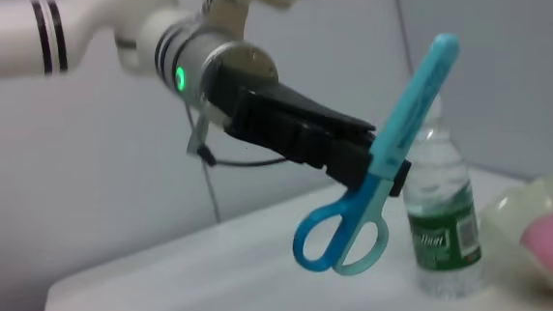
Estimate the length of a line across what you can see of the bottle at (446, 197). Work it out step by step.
Actual span: about 5.6 cm
Opposite edges: (406, 204), (471, 193)
Apparent span = sqrt((471 - 406)^2 + (204 - 193)^2) = 66 px
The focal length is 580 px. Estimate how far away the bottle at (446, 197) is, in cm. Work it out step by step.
Distance from the camera = focal length * actual span / apparent span = 580 * 5.6 / 66 = 49.2 cm
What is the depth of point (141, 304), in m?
0.674
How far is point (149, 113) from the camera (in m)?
0.857
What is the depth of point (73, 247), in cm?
85.6
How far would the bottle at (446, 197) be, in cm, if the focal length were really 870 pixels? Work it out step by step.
Distance from the camera = focal length * actual span / apparent span = 870 * 5.6 / 66 = 73.8 cm
